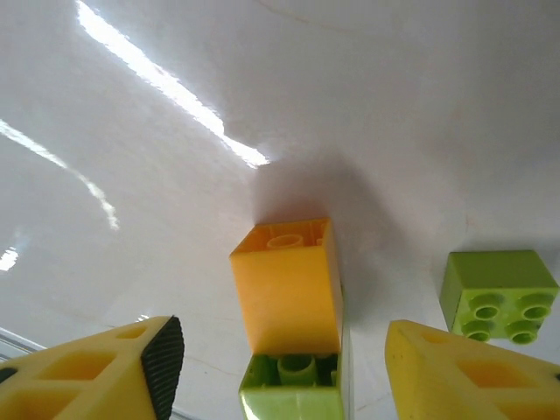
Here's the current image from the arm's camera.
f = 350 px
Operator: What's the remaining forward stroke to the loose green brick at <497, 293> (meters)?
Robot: Roughly 0.028 meters.
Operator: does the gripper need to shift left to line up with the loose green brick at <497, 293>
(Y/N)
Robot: N.
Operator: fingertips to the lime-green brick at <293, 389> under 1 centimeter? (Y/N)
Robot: N.
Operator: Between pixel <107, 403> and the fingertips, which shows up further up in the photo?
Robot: The fingertips.
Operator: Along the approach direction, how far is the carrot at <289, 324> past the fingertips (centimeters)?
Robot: 1.5 centimeters forward.
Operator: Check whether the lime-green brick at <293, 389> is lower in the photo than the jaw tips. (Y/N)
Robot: Y.
